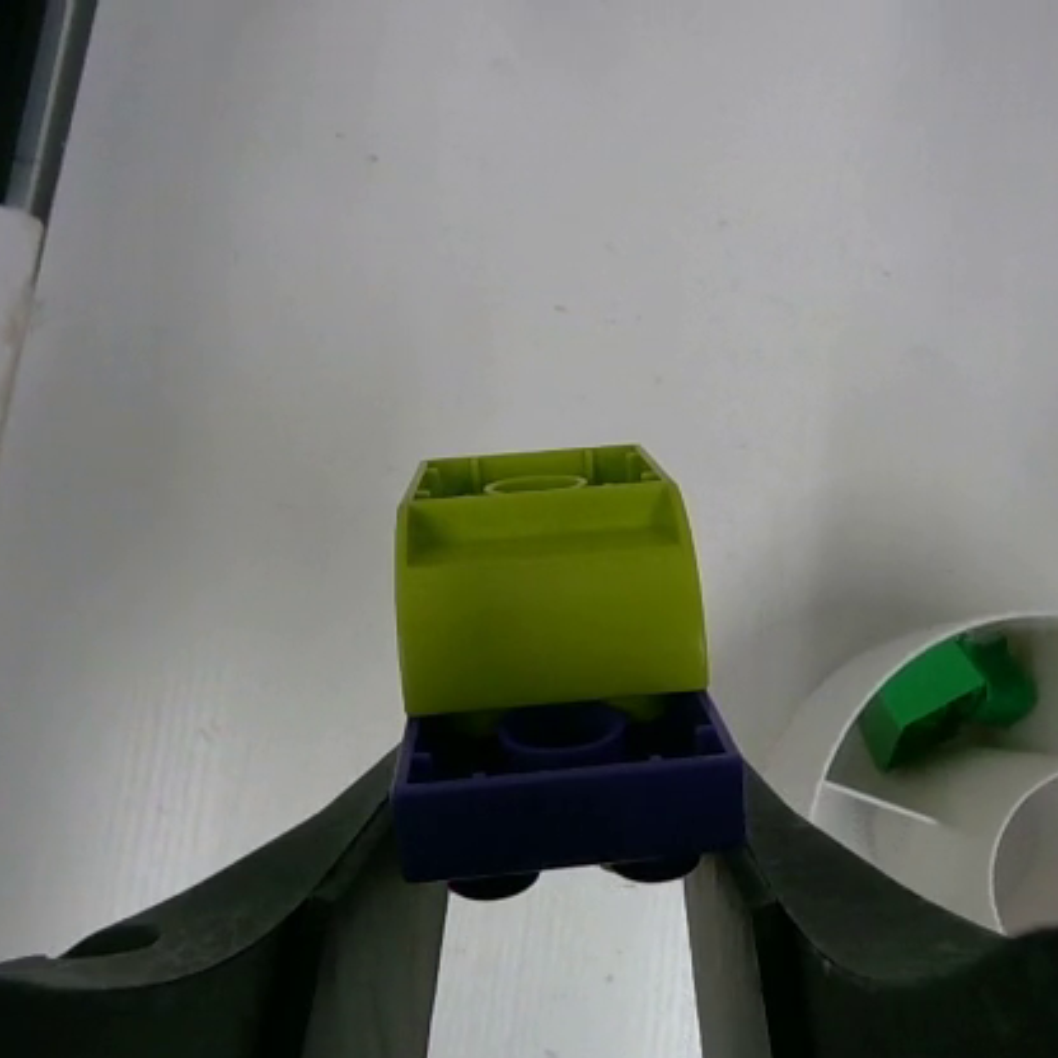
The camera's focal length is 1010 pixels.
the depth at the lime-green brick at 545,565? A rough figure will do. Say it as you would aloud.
Eleven centimetres.
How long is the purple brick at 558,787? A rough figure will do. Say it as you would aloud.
Three centimetres.
